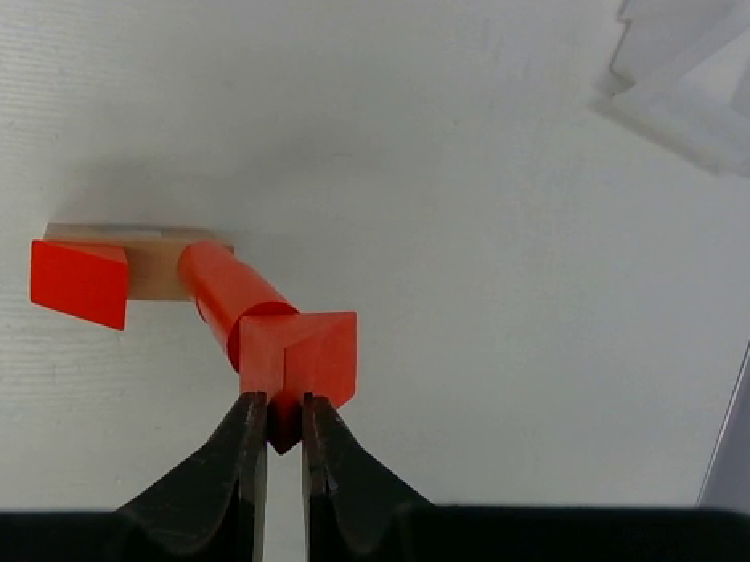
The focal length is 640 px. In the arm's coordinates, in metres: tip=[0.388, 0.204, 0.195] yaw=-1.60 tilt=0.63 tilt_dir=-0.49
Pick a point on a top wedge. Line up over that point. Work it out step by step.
Top wedge: at (297, 358)
Going straight down, the gripper lands at: (277, 400)
Error right in the image: about 0.007 m
Error up in the image: about 0.008 m
Image right, in the arm's axes = (cos(yaw), sin(yaw)) = (cos(-1.60), sin(-1.60)) = (-0.029, -1.000)
Image up, in the arm's axes = (-sin(yaw), cos(yaw)) = (1.000, -0.029)
Move = error right * image right + error up * image up = 0.007 * (-0.029, -1.000) + 0.008 * (1.000, -0.029) = (0.008, -0.007) m
New position = tip + move = (0.388, 0.204) + (0.008, -0.007) = (0.396, 0.197) m
Distance to move = sqrt(0.008^2 + (-0.007)^2) = 0.011 m
Lined up before moving (within 0.02 m)? 0.011 < 0.02, so yes
